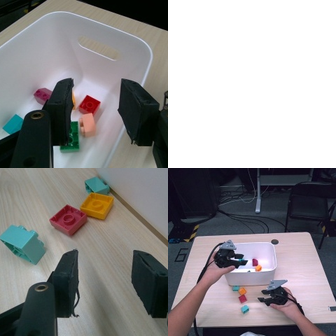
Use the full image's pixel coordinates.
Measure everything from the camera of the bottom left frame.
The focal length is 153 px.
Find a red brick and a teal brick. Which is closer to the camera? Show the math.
Red brick: at (68, 219), depth ≈ 18.4 cm
Teal brick: at (22, 243), depth ≈ 13.8 cm
Depths: 13.8 < 18.4
Closer: teal brick
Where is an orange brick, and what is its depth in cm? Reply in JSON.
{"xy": [96, 205], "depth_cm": 19.3}
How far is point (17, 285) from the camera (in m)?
0.15
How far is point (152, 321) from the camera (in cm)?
12.2
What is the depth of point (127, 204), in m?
0.20
